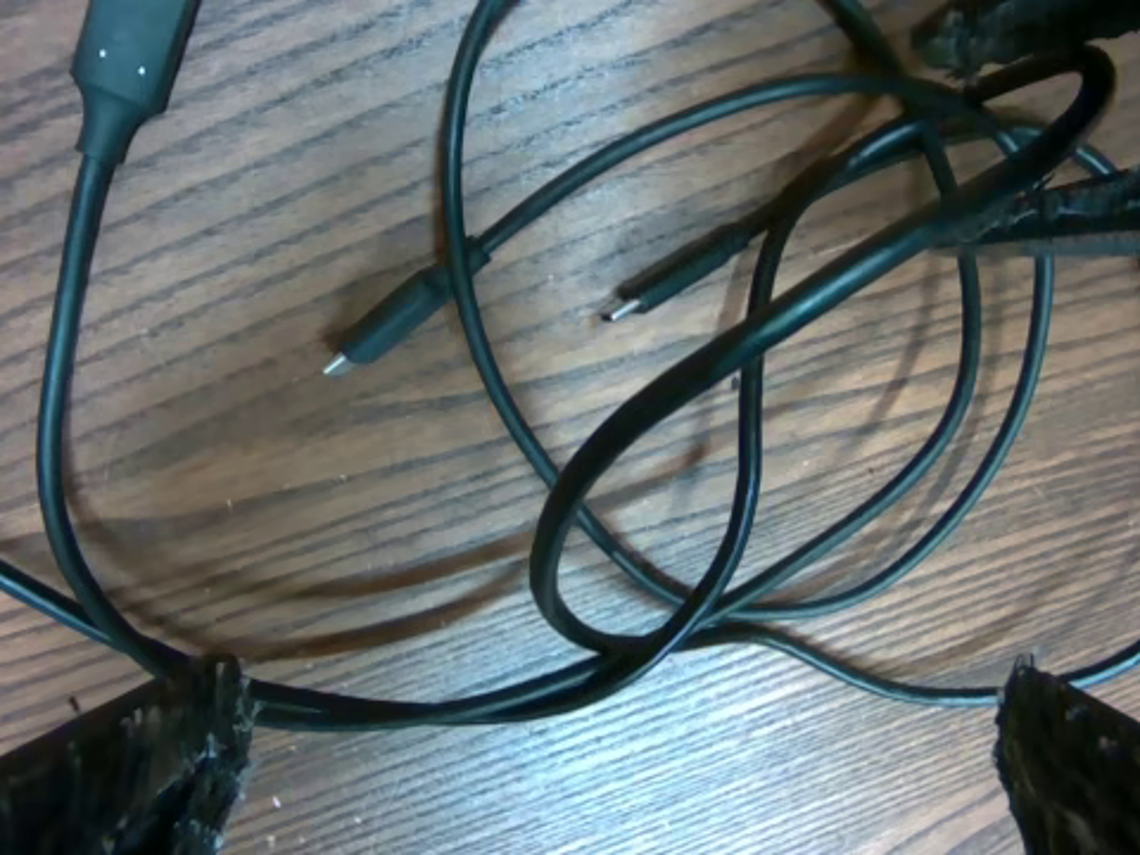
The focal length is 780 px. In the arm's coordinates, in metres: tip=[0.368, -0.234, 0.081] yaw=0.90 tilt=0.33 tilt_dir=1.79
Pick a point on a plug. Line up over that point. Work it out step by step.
Plug: at (136, 34)
Where the gripper would land: (553, 498)
Gap right in the picture ≈ -0.075 m
Gap up in the picture ≈ 0.093 m
Picture right, in the arm's axes = (cos(yaw), sin(yaw)) = (cos(0.90), sin(0.90)) = (0.622, 0.783)
Picture up, in the arm's axes = (-sin(yaw), cos(yaw)) = (-0.783, 0.622)
Move = gap right × picture right + gap up × picture up = -0.075 × (0.622, 0.783) + 0.093 × (-0.783, 0.622) = (-0.119, -0.001) m
Goal = tip + move = (0.368, -0.234) + (-0.119, -0.001) = (0.249, -0.235) m
Distance to move = √((-0.119)² + (-0.001)²) = 0.119 m
Lined up to begin with (within 0.02 m)? 0.119 ≥ 0.02, so no
